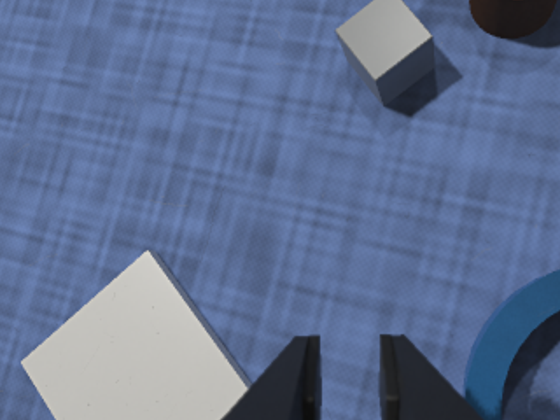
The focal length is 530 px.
Q1. Tell me the distance between the tile at 135,378 and the spot at pixel 60,396.
A: 3 cm
B: 2 cm
A1. A

Q2. What is the distance between the camera and the tile at 135,378?
A: 31 cm
B: 22 cm
A2. B

Q3. Is the separation between the spot at pixel 487,373 and the camera under 7.2 cm?
A: No
B: Yes
A3. A

Q4. Let me know the depth of the spot at pixel 196,333.
A: 14 cm
B: 22 cm
A4. B

